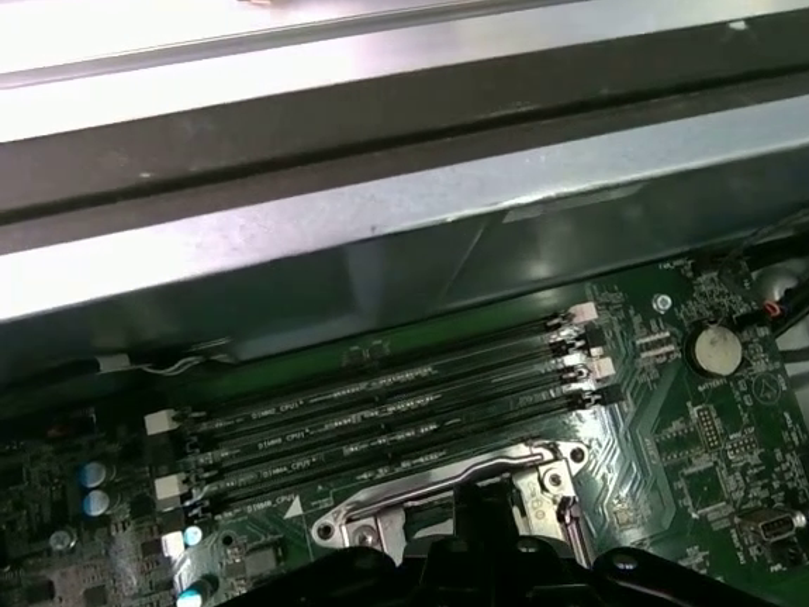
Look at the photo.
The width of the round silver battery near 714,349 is 21 mm.
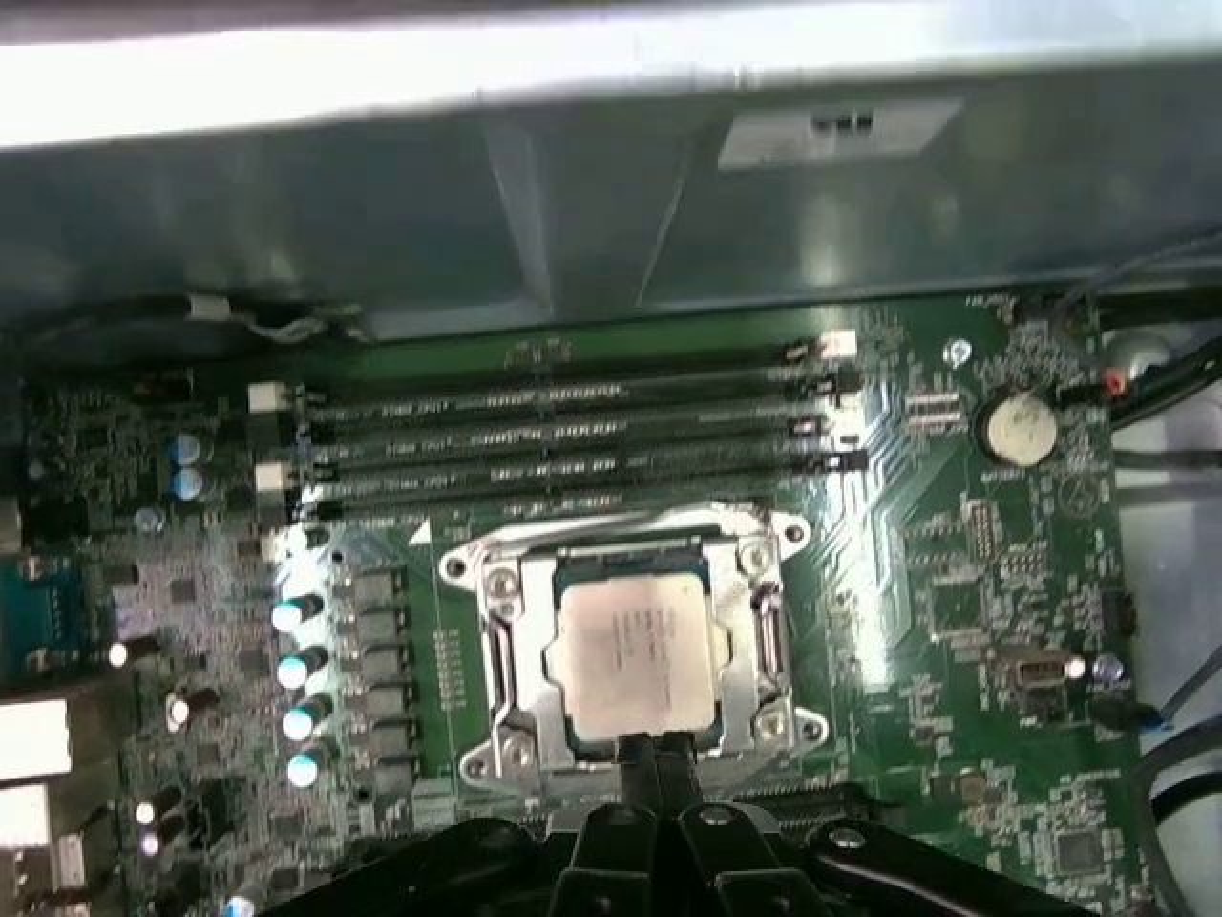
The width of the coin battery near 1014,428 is 24 mm.
